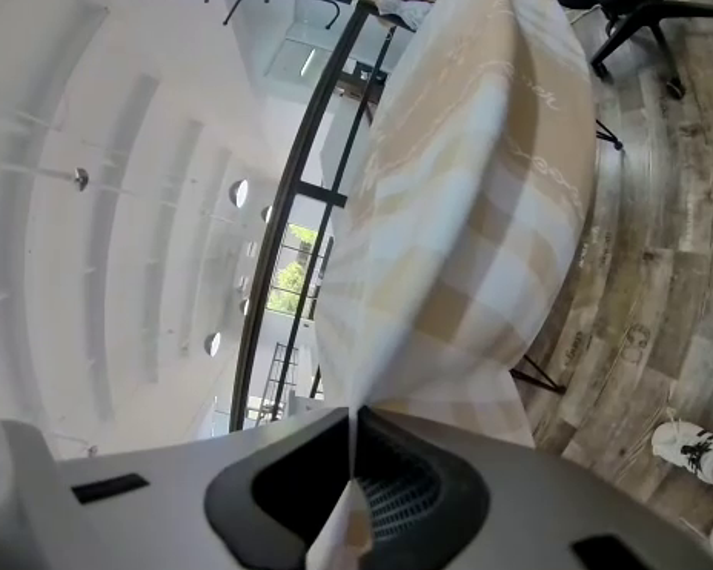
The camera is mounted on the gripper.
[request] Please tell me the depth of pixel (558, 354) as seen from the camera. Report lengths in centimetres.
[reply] approx. 59 cm
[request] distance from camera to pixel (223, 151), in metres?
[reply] approx. 4.38 m
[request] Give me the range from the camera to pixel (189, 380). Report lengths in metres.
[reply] approx. 4.21 m
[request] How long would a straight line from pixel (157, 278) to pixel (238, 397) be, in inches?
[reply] approx. 159 in
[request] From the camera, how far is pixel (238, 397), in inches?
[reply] approx. 40 in
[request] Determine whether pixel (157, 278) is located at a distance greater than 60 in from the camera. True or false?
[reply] true
